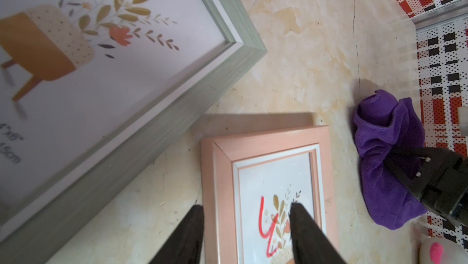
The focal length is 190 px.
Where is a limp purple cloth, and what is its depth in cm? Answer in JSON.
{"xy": [387, 123], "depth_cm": 26.0}
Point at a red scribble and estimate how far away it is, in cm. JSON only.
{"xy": [269, 233], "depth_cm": 16.8}
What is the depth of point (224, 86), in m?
0.136
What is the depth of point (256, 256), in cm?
15.8
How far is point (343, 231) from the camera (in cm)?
24.2
